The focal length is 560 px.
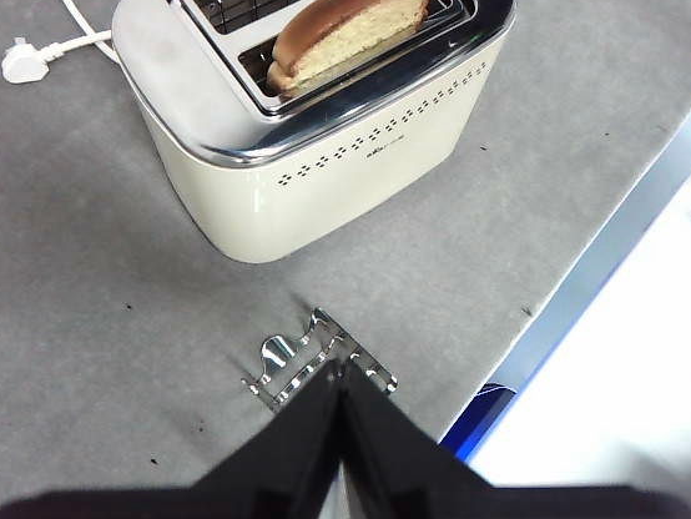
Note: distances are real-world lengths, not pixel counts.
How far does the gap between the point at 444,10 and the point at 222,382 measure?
0.310 metres

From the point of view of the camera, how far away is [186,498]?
2.21 inches

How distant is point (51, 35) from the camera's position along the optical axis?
546mm

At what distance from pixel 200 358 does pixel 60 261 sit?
144 mm

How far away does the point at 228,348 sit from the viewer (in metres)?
0.452

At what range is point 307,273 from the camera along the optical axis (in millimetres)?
481

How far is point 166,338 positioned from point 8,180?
202mm

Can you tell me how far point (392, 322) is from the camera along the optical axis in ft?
1.548

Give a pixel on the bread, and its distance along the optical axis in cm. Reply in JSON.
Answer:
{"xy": [349, 28], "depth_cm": 31.0}

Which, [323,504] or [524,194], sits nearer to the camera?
[323,504]

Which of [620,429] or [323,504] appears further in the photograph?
[620,429]

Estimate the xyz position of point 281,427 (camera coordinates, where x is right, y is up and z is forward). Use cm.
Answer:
(-1.1, -2.9, 9.6)

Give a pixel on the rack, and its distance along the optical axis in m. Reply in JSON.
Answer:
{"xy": [293, 362], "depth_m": 0.453}

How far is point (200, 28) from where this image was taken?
0.334m

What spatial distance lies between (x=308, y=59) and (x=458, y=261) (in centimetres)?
24.8

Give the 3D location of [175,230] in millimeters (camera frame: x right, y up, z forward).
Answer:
(-146, 25, 485)

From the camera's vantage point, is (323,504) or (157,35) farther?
(157,35)

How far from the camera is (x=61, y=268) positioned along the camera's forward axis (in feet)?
1.522

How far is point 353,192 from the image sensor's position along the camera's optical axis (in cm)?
42.9

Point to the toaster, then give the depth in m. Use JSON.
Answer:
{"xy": [306, 175], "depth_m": 0.354}
